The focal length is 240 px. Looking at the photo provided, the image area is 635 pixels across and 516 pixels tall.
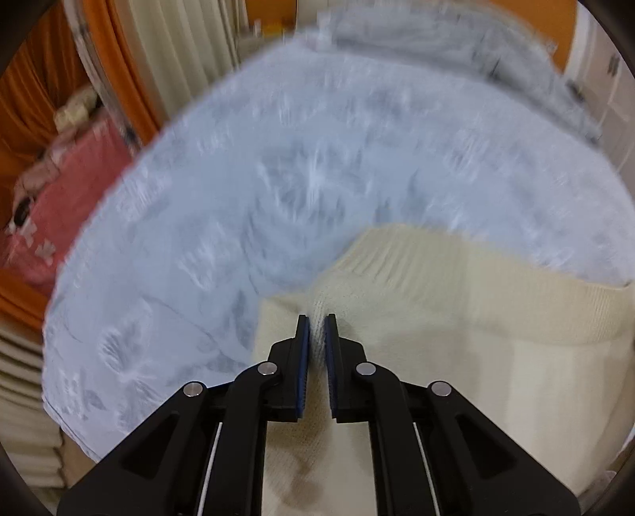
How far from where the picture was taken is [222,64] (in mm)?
1158

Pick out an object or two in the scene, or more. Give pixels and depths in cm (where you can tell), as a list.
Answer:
- cream knitted garment [457,318]: 17.8 cm
- pale blue patterned bed cover [278,179]: 27.7 cm
- grey folded blanket [457,52]

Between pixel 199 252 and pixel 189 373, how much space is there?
0.121m

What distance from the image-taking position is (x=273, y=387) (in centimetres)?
7.4

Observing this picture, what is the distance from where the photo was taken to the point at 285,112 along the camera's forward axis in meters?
0.365

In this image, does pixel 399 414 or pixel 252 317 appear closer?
pixel 399 414

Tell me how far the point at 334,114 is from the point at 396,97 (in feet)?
0.546

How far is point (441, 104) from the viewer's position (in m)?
0.402

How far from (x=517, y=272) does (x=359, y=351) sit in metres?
0.236

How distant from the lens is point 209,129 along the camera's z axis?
356 millimetres

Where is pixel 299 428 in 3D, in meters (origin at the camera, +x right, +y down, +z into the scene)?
(-0.012, 0.110, 0.131)

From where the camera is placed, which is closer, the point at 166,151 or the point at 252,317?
the point at 252,317

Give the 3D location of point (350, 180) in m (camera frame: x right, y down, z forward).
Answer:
(0.038, -0.090, 0.272)

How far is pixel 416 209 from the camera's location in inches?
9.82

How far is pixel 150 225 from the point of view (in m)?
0.254

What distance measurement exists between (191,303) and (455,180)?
13.49 inches

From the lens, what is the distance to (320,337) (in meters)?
0.143

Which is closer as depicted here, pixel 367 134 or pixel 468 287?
pixel 468 287
